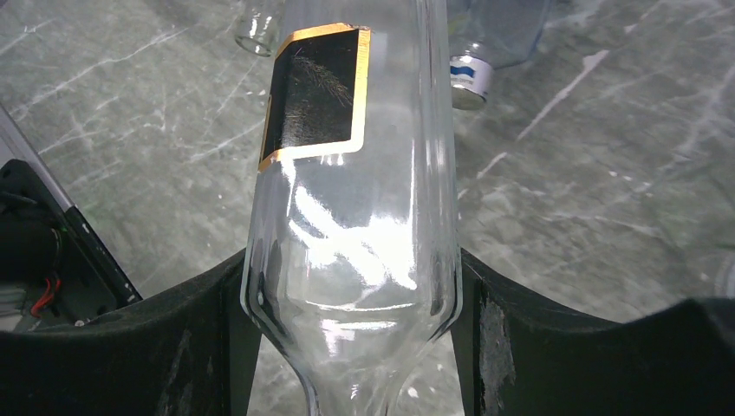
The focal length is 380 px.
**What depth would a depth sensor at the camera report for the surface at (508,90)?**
About 305mm.

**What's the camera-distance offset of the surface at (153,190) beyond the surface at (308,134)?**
It's 239mm deeper.

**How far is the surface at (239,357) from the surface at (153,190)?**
It's about 299mm.

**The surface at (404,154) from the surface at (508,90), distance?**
It comes to 230mm.

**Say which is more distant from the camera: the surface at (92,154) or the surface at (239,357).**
It's the surface at (92,154).

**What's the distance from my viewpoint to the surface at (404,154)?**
Close to 113mm.

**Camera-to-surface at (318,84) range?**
Looks like 120mm.

